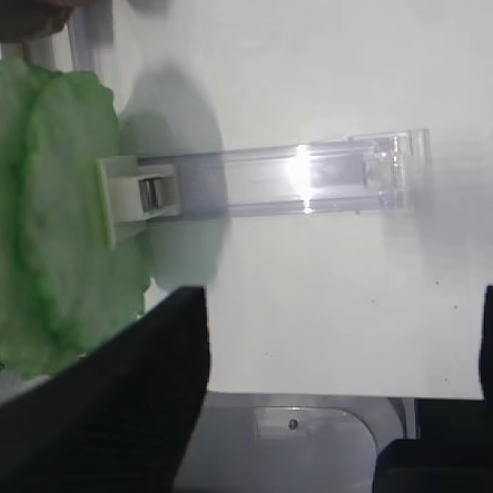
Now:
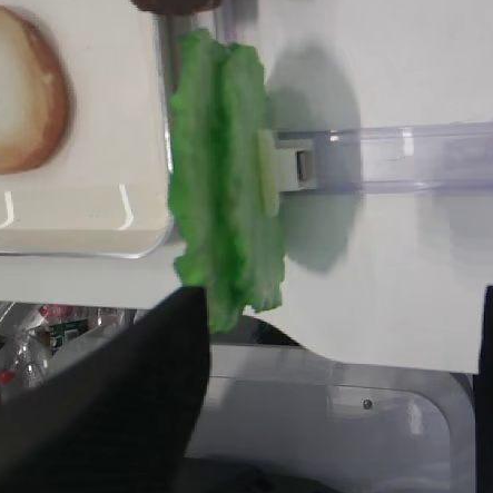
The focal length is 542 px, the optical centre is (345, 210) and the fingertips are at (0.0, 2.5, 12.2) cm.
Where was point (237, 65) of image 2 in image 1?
[56, 94]
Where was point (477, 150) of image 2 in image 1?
[338, 170]
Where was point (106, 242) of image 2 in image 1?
out of view
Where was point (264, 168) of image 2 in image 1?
[102, 199]
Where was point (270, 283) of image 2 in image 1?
[117, 319]
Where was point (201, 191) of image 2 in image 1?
out of view
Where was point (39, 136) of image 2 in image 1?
out of view
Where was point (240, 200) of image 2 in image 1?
[46, 239]
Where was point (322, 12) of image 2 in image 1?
[177, 33]
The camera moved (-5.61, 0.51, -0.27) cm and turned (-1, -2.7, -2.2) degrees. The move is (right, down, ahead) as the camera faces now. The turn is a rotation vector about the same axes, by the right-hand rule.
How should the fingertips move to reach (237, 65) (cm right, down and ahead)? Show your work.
Match in image 1: (56, 94)
Lens distortion: small
Without the rotation = (56, 94) rotated by (1, 2.7, 2.2) degrees = (92, 77)
Parallax in x = 92 - 237 = -145 px
Pixels from centre = 92 - 345 = -253 px
Depth = (focal length * move right - pixels from centre * move ahead) / parallax = (542 * (-5.61) - (-253) * (-0.27)) / (-145) = (-3040.62 - 68.31) / (-145) = -3108.93 / (-145) = 21.4 cm
Right of the camera = (x - centre x) * depth / focal length = (237 - 345) * 21.4 / 542 = -4.3 cm
Down from the camera = (y - centre y) * depth / focal length = (65 - 210) * 21.4 / 542 = -5.7 cm
From the fingertips = (right, down, depth) - fingertips = (-4.3, -5.7, 21.4) - (0.0, 2.5, 12.2) = (-4.3, -8.2, 9.2) cm
Between the fingers? no
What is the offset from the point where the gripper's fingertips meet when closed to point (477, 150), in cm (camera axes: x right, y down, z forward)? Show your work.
Match in image 1: (338, 170)
Lens distortion: small
Without the rotation = (338, 170) rotated by (1, 2.7, 2.2) degrees = (365, 161)
Parallax in x = 365 - 477 = -112 px
Pixels from centre = 365 - 345 = 20 px
Depth = (focal length * move right - pixels from centre * move ahead) / parallax = (542 * (-5.61) - 20 * (-0.27)) / (-112) = (-3040.62 - (-5.4)) / (-112) = -3035.22 / (-112) = 27.1 cm
Right of the camera = (x - centre x) * depth / focal length = (477 - 345) * 27.1 / 542 = 6.6 cm
Down from the camera = (y - centre y) * depth / focal length = (150 - 210) * 27.1 / 542 = -3.0 cm
From the fingertips = (right, down, depth) - fingertips = (6.6, -3.0, 27.1) - (0.0, 2.5, 12.2) = (6.6, -5.5, 14.9) cm
Between the fingers? no
